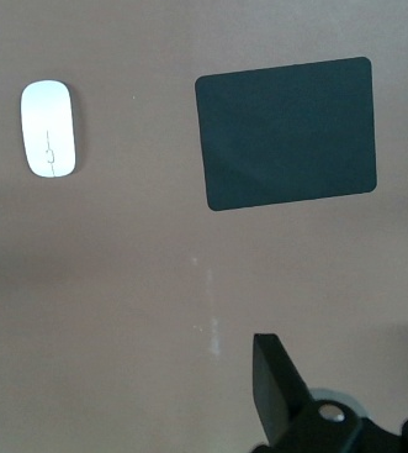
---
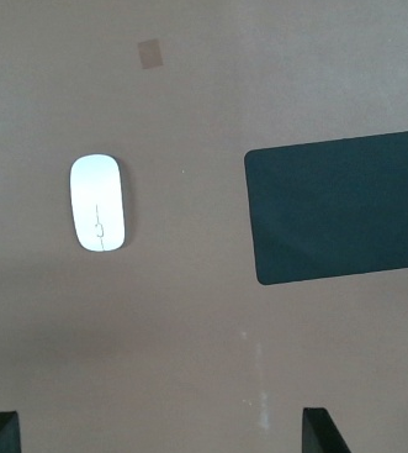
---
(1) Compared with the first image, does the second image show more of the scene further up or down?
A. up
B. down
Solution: A
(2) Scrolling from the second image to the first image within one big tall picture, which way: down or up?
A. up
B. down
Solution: B
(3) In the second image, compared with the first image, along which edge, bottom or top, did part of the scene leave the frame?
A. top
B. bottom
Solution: B
